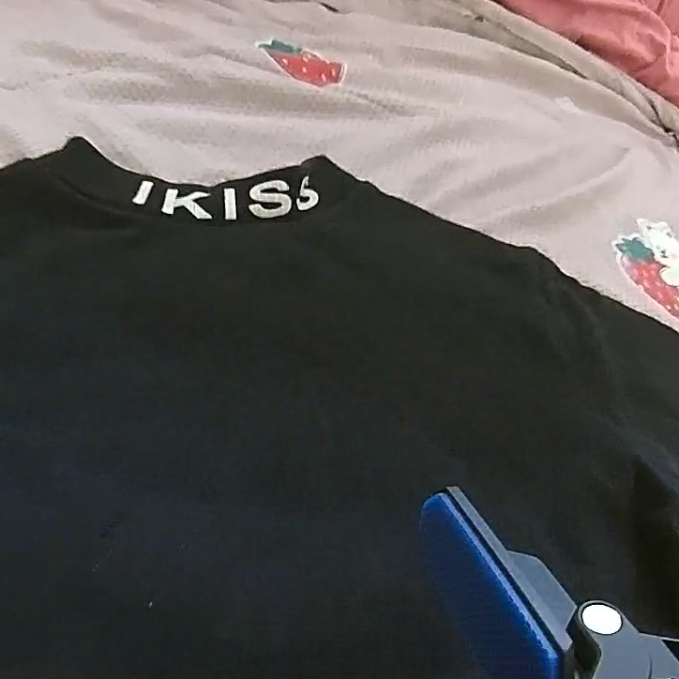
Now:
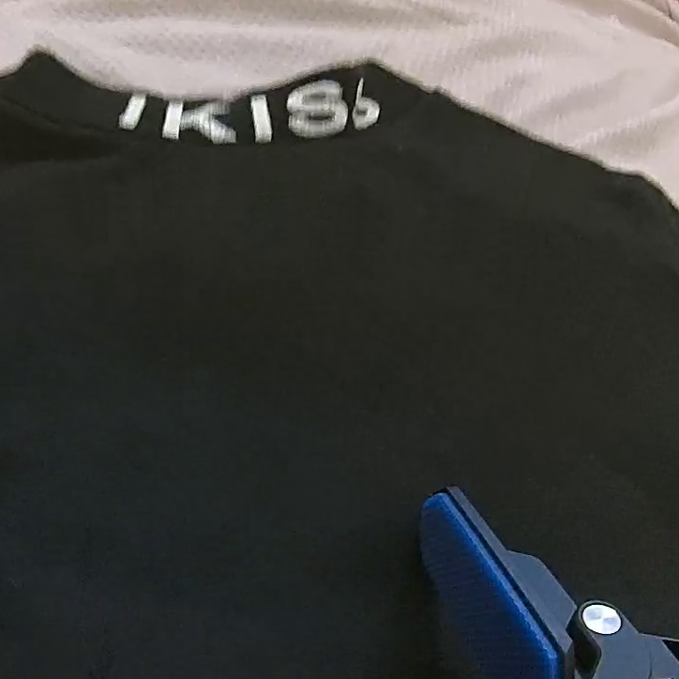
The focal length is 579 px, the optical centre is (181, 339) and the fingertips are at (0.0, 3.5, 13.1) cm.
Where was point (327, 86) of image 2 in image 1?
[278, 183]
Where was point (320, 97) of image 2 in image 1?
[272, 190]
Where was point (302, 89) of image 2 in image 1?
[260, 184]
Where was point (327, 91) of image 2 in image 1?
[278, 187]
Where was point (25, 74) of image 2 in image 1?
[67, 153]
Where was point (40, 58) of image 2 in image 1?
[78, 141]
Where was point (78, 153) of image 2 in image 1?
[105, 224]
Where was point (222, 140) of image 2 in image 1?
[203, 217]
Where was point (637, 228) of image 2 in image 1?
[514, 292]
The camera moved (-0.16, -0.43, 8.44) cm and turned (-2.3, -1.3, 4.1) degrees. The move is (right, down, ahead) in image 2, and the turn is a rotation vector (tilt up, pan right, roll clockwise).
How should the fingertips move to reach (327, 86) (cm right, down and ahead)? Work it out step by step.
In image 1: (278, 183)
Lens distortion: too large to triangulate
Depth by eye ≈ 18.0 cm
Right of the camera ≈ 5.0 cm
Down from the camera ≈ -8.6 cm
Offset = (right, down, depth) − fingertips = (5.0, -8.6, 18.0) − (0.0, 3.5, 13.1) = (5.0, -12.1, 4.9) cm
Between the fingers? no
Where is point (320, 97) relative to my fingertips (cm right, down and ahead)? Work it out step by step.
In image 1: (272, 190)
Lens distortion: too large to triangulate
Depth by eye ≈ 17.9 cm
Right of the camera ≈ 4.7 cm
Down from the camera ≈ -8.1 cm
Offset = (right, down, depth) − fingertips = (4.7, -8.1, 17.9) − (0.0, 3.5, 13.1) = (4.7, -11.6, 4.8) cm
Between the fingers? no
